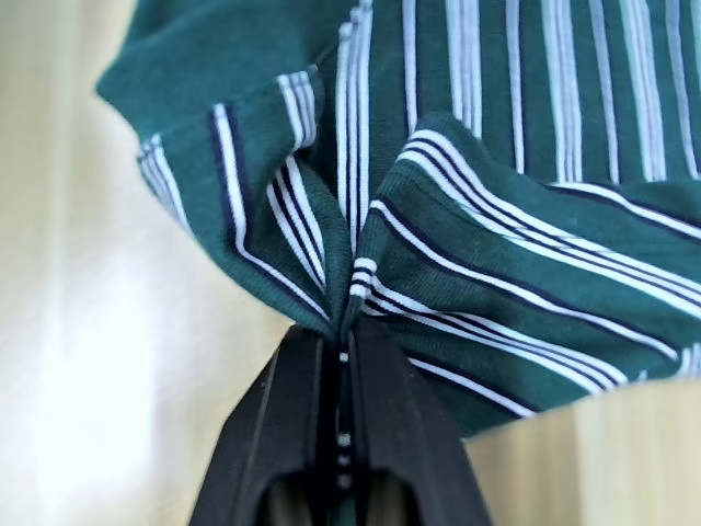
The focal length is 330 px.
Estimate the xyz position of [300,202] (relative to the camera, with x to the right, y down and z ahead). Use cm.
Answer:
(-1.4, -2.3, 9.3)

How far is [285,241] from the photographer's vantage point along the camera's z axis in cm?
9.2

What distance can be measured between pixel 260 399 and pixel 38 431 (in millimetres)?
89

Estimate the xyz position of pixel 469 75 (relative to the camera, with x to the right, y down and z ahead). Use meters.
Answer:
(0.042, -0.073, 0.117)

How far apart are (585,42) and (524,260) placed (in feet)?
0.303

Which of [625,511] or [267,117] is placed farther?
[625,511]

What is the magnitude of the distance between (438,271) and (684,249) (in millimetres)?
87

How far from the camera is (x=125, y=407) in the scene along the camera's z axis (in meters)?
0.104

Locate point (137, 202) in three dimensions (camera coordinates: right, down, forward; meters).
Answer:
(-0.071, -0.027, 0.111)

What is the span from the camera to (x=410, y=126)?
111 mm

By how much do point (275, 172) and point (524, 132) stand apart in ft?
0.293

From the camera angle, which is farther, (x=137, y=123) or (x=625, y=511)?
(x=625, y=511)

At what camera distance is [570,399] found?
4.23 inches

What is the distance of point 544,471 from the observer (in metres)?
0.120

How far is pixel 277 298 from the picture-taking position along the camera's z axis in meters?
0.088

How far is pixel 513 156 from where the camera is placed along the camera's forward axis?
116mm

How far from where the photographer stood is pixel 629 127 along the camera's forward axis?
12.1 centimetres

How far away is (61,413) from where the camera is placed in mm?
102

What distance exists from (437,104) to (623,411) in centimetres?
13.2

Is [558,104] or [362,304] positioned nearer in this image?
[362,304]

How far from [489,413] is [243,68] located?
0.127 m
